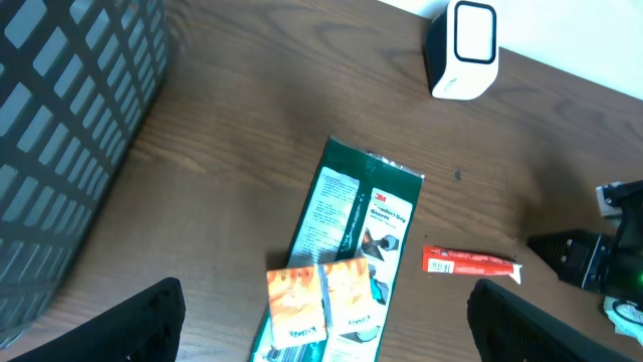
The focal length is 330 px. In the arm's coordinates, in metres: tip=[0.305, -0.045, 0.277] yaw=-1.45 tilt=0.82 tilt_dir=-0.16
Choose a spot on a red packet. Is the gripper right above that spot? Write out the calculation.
Red packet: at (470, 263)
Where the gripper would land: (248, 291)
Gap right in the image ≈ 0.289 m
Gap up in the image ≈ 0.038 m
Image right, in the arm's axes = (cos(yaw), sin(yaw)) = (cos(-1.45), sin(-1.45)) = (0.121, -0.993)
Image up, in the arm's axes = (-sin(yaw), cos(yaw)) = (0.993, 0.121)
Move = gap right * image right + gap up * image up = 0.289 * (0.121, -0.993) + 0.038 * (0.993, 0.121) = (0.073, -0.282) m
Goal = tip + move = (0.305, -0.045) + (0.073, -0.282) = (0.378, -0.327) m
Length of the move = sqrt(0.073^2 + (-0.282)^2) = 0.291 m
Lined up (within 0.02 m)? 0.291 >= 0.02, so no
